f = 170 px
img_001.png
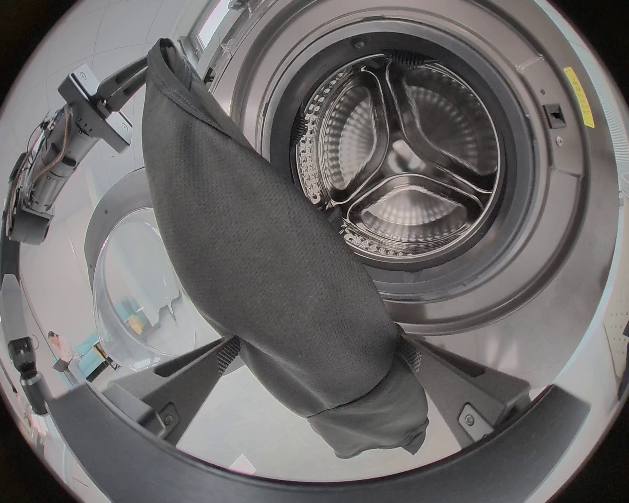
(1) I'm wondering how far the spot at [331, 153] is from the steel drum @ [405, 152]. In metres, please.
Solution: That's roughly 0.219 meters.
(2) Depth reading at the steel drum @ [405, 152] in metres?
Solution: Around 0.335 meters.
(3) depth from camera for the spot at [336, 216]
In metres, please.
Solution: 0.476 meters from the camera.
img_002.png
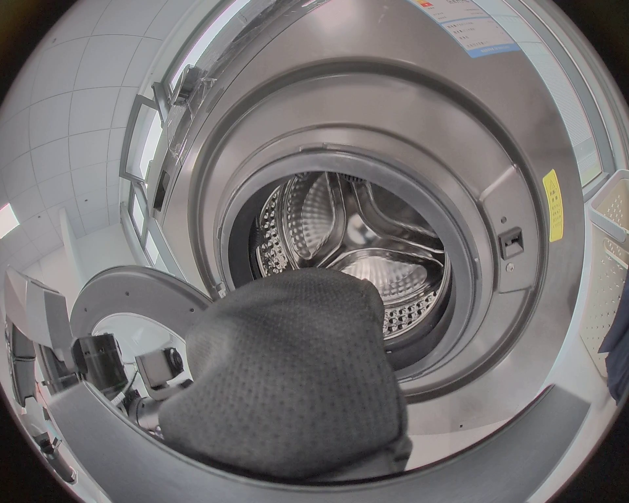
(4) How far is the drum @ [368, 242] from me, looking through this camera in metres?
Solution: That's 0.429 meters.
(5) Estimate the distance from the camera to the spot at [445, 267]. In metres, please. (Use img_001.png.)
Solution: Maybe 0.176 meters.
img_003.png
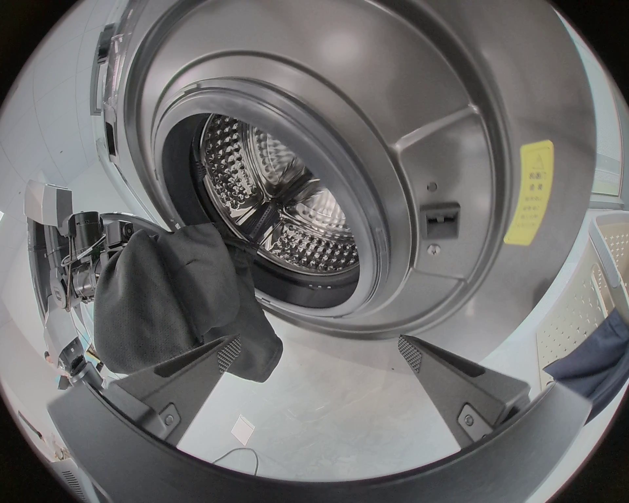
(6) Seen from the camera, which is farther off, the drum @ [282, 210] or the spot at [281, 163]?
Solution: The drum @ [282, 210].
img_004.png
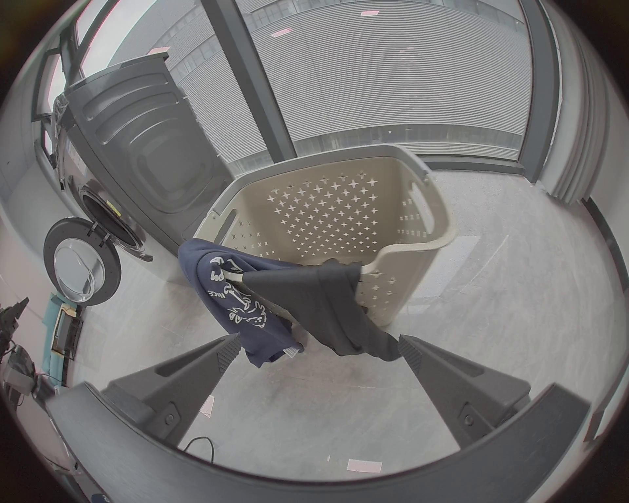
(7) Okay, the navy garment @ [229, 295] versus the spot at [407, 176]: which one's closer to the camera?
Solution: The navy garment @ [229, 295].
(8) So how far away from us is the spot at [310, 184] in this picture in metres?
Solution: The depth is 0.364 meters.
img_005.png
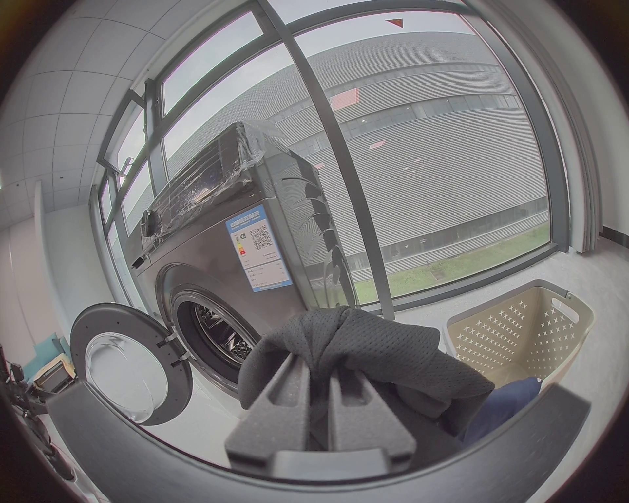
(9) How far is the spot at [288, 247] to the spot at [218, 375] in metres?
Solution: Best guess: 0.495 meters.
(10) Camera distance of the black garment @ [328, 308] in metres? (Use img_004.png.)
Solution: 0.197 meters.
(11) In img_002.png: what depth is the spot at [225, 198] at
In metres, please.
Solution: 0.187 meters, roughly.
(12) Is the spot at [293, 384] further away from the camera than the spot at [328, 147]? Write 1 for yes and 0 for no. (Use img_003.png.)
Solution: 1
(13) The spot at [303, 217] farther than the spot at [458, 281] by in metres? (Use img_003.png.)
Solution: About 0.427 meters further away.
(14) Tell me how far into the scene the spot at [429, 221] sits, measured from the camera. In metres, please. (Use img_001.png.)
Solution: Approximately 0.388 meters.
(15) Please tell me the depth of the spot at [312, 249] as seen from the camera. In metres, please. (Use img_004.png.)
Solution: About 0.548 meters.
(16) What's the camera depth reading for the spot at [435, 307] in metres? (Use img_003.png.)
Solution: About 0.128 meters.
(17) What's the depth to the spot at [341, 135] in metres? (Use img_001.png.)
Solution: The spot at [341, 135] sits about 0.421 meters away.
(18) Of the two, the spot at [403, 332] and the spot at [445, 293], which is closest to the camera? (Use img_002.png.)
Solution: the spot at [445, 293]
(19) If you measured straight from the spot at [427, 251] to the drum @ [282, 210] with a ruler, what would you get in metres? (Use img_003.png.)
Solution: 0.496 meters
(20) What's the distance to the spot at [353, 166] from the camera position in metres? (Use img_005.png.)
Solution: Depth: 0.731 meters.
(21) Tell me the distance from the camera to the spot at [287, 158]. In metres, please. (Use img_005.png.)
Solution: The spot at [287, 158] sits about 0.295 meters away.
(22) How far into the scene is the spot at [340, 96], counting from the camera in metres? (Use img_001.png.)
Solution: I'd estimate 0.352 meters.
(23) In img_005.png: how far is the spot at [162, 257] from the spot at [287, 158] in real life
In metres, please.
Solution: Roughly 0.338 meters.
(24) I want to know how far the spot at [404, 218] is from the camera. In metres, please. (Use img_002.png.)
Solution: I'd estimate 0.372 meters.
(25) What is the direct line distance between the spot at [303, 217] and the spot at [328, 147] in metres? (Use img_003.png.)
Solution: approx 0.450 meters
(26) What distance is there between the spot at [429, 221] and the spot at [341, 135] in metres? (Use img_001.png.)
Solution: Somewhere around 0.337 meters.
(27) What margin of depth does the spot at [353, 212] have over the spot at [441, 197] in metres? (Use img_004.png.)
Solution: Estimated 0.246 meters.
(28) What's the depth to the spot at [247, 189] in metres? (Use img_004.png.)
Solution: Maybe 0.369 meters.
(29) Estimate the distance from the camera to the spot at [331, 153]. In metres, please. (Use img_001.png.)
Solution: Looks like 0.466 meters.
